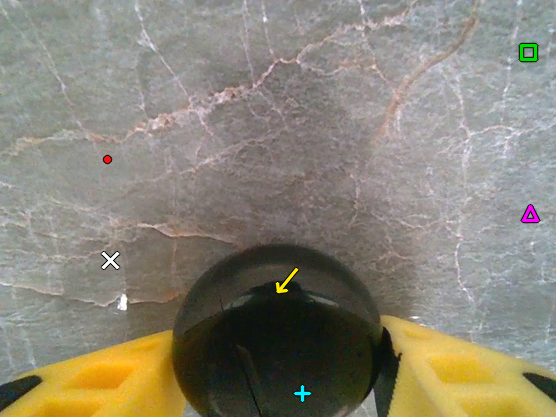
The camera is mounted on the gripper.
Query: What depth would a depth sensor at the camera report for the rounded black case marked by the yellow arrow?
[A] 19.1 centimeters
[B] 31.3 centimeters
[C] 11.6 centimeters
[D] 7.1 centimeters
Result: D
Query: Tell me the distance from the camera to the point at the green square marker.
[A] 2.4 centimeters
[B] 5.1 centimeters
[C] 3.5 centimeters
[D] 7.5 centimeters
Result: D
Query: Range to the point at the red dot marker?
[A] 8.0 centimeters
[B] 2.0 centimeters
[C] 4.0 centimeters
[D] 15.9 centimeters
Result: A
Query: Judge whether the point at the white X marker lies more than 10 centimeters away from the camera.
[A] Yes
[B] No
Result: B
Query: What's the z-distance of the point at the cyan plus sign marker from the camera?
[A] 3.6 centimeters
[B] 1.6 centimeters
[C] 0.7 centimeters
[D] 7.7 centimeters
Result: D
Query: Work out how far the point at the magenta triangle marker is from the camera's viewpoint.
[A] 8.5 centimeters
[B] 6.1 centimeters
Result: A
